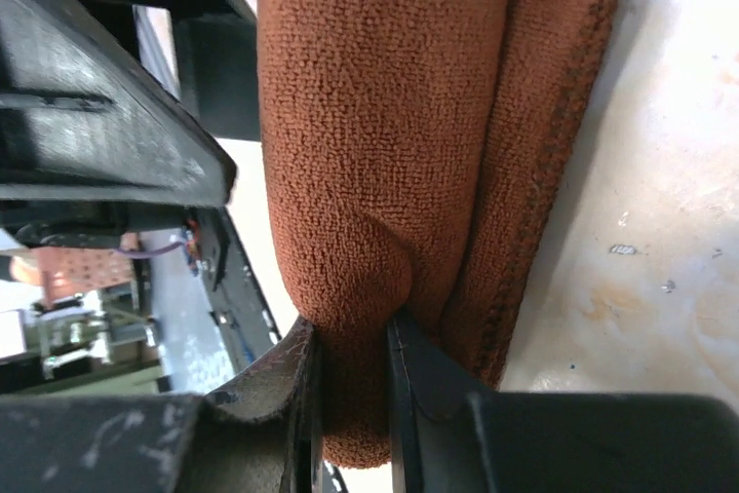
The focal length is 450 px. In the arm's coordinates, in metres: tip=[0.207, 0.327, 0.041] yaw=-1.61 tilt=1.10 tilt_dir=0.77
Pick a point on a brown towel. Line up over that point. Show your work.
Brown towel: pixel (425, 92)
Spot straight below the gripper: (432, 294)
Gap right in the image ≈ 0.041 m
Gap up in the image ≈ 0.065 m
Image right, in the arm's axes = (cos(yaw), sin(yaw)) = (cos(-1.61), sin(-1.61)) = (-0.039, -0.999)
Image up, in the arm's axes = (-sin(yaw), cos(yaw)) = (0.999, -0.039)
Move = gap right * image right + gap up * image up = 0.041 * (-0.039, -0.999) + 0.065 * (0.999, -0.039) = (0.063, -0.043) m
Target = tip + move = (0.207, 0.327) + (0.063, -0.043) = (0.270, 0.284) m
Distance to move = sqrt(0.063^2 + (-0.043)^2) = 0.076 m
Lined up before the move (within 0.02 m)? 0.076 >= 0.02, so no
